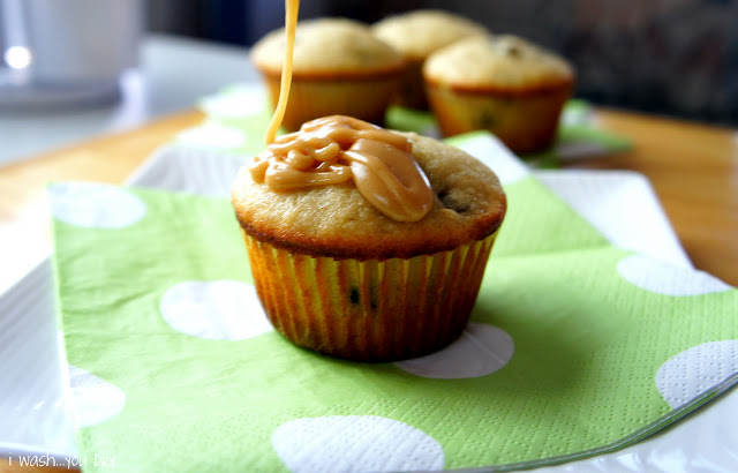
The estimated depth of the muffin top located at (363, 222) from the camera is twenty-eight centimetres.
From the viewpoint of this photo, the spot at pixel (89, 300) is thirty centimetres away.
From the lens, the muffin located at (368, 237) is about twenty-seven centimetres away.
From where the picture was taken, the paper cupcake liner located at (368, 299) is about twenty-nine centimetres away.
The muffin top located at (363, 222) and the paper cupcake liner located at (368, 299) are two centimetres apart.
